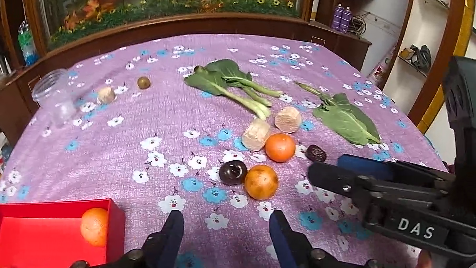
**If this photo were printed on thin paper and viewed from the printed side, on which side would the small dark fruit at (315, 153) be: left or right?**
right

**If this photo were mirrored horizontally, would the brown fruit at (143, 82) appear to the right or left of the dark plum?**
right

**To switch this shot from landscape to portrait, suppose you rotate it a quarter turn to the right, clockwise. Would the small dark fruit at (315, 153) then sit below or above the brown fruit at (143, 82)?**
below

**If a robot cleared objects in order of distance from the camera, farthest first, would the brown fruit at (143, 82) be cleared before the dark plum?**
yes

